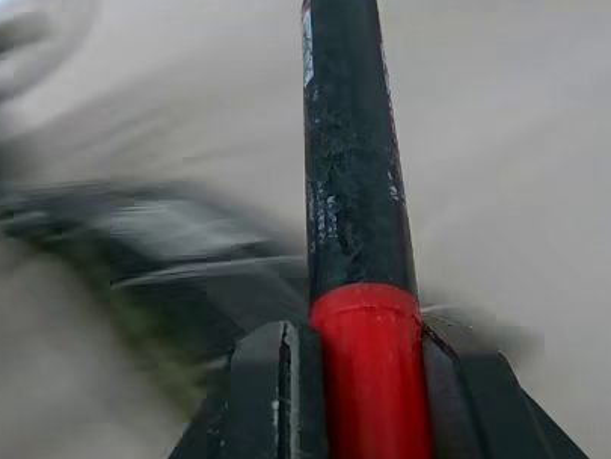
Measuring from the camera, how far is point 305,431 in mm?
65

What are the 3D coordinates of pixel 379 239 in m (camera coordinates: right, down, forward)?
(0.012, 0.002, 0.098)

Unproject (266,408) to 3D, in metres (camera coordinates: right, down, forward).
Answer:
(-0.004, 0.020, 0.067)

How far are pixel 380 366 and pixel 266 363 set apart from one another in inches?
0.65

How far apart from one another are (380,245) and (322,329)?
0.018 metres

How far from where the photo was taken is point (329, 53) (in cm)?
12.7

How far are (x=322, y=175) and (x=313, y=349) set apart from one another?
39 mm

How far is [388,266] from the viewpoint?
0.095 m

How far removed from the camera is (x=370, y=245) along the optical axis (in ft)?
0.317

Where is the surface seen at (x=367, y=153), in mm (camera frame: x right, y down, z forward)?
(11, -14, 110)

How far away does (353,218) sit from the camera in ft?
0.331

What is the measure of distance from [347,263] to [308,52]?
5.7 cm

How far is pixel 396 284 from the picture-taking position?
0.092m

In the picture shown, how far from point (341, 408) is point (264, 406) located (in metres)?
0.015

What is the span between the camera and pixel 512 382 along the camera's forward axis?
7.1 centimetres

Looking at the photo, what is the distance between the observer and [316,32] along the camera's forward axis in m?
0.133

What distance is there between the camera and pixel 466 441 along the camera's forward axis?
0.066m
